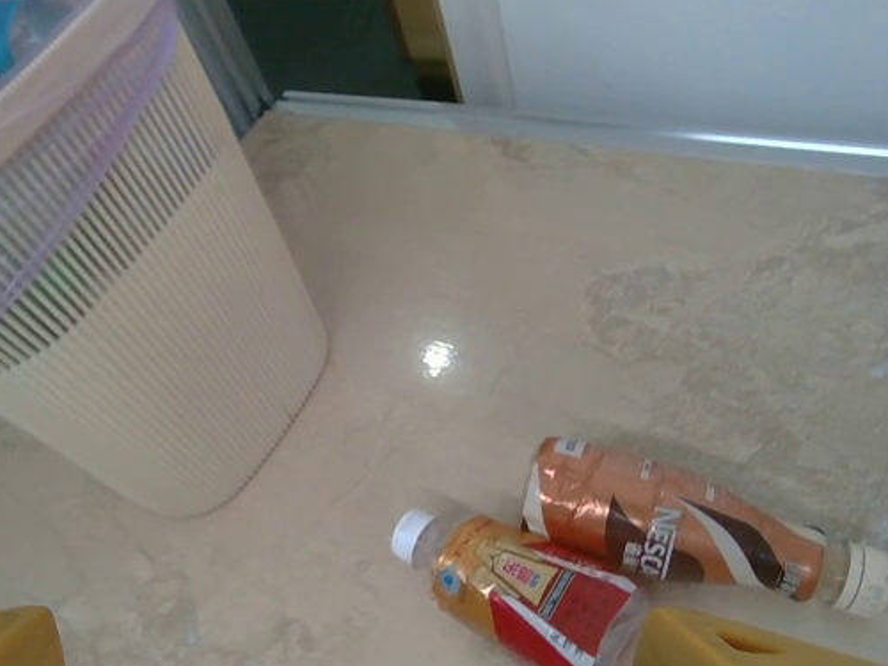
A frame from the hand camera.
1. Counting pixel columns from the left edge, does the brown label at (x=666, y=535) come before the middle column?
no
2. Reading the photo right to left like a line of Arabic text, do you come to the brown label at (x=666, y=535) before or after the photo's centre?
before
